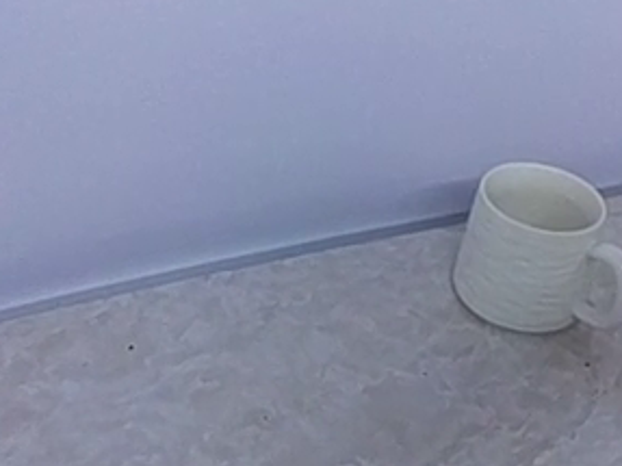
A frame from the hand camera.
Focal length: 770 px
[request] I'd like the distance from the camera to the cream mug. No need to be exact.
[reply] Around 476 millimetres.
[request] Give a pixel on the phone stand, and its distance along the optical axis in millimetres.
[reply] Phone stand not found.
